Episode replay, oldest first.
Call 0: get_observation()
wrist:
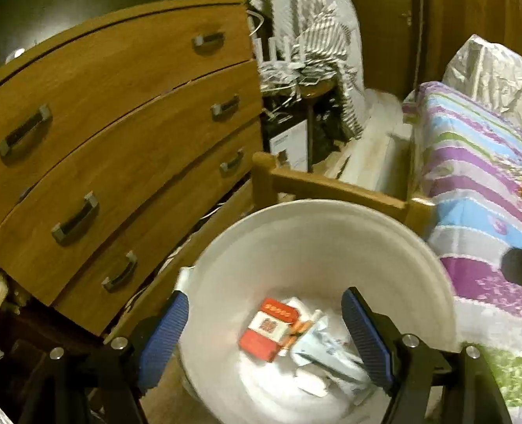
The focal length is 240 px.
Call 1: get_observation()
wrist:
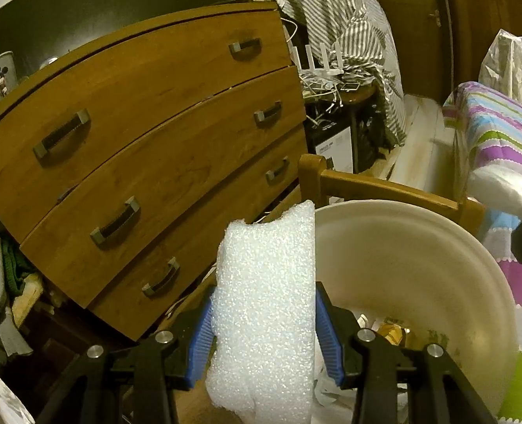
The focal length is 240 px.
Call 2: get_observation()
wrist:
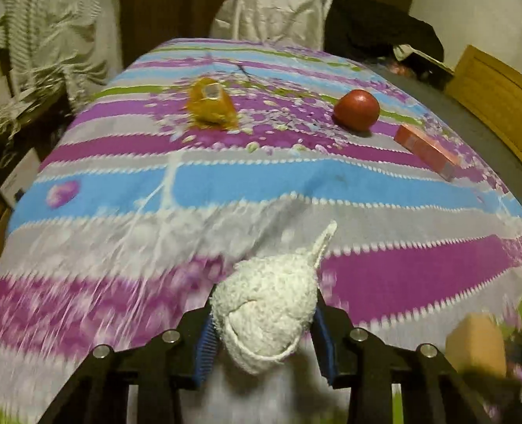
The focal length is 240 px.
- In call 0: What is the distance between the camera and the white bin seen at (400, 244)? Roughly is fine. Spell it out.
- Two hundred sixteen millimetres.
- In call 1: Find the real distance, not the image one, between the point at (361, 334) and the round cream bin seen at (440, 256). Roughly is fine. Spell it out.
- One hundred eighty-eight millimetres.
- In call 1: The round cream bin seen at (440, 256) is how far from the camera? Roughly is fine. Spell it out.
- One hundred eighty-nine millimetres.
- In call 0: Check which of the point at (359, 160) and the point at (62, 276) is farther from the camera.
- The point at (359, 160).
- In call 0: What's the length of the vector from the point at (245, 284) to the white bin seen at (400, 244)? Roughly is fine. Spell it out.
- One hundred eighty-seven millimetres.
